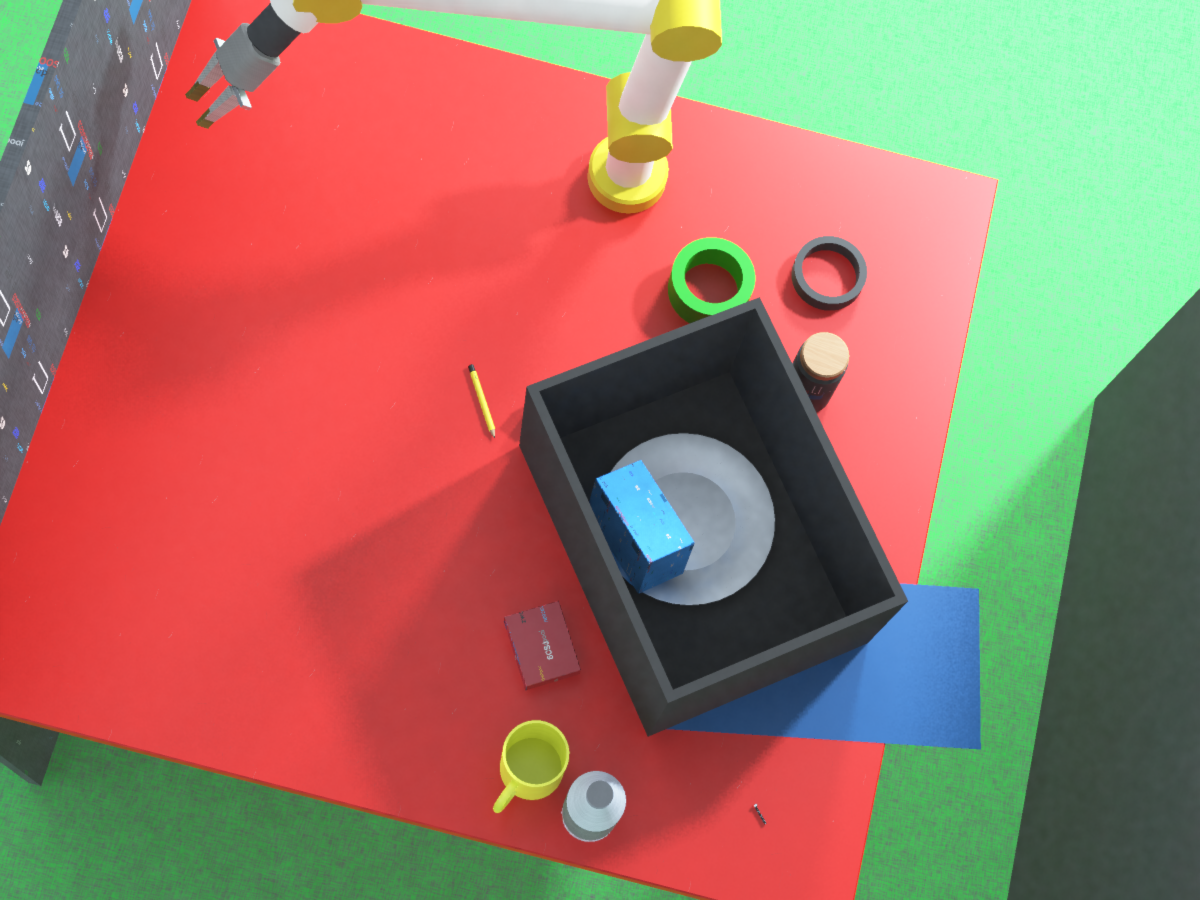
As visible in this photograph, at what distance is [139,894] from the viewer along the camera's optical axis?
9.449 feet

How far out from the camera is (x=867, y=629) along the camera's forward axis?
228.7cm

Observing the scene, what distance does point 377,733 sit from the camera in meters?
2.333

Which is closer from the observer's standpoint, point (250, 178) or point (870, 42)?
point (250, 178)

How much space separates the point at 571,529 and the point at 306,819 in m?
0.867

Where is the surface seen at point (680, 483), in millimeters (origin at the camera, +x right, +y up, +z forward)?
(101, -42, 2452)

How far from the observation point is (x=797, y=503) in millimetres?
2438

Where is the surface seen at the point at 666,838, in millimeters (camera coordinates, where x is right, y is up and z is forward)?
(79, -462, 2321)

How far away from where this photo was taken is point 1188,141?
341.2 centimetres

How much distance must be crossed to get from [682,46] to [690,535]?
2.014ft

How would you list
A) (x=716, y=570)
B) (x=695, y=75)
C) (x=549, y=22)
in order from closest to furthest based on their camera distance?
(x=549, y=22) < (x=716, y=570) < (x=695, y=75)

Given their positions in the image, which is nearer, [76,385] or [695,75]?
[76,385]

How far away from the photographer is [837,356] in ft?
7.818

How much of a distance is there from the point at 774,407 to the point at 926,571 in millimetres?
850

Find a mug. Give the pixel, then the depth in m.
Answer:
(532, 762), 2.332 m

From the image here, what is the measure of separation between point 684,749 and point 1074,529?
106.6 centimetres

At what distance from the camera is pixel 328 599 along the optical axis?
237.9 centimetres

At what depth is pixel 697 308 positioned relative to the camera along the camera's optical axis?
8.150ft
